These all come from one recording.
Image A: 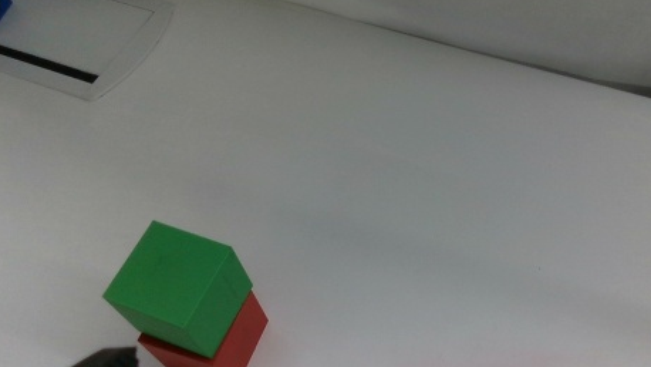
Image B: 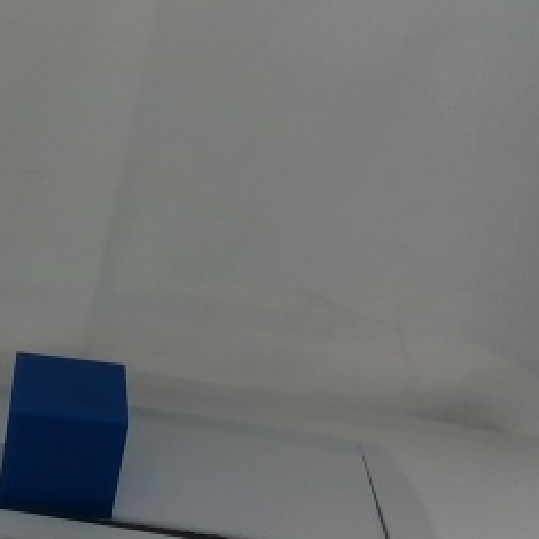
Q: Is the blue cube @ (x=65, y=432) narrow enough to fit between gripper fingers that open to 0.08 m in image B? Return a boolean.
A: true
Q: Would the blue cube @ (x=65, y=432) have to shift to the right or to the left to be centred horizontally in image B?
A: right
